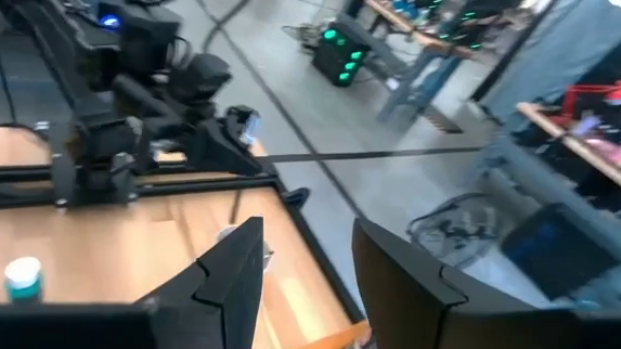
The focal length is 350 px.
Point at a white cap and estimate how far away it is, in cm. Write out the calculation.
Pixel: (22, 272)
Opposite edges: (22, 257), (22, 287)
Apparent size = 287 - 257 = 30 px
True size: about 3.3 cm
Depth = focal length * true size / apparent size = 350 * 3.3 / 30 = 38.5 cm
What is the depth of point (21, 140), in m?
0.627
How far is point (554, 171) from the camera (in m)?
2.629
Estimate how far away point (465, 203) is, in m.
2.002
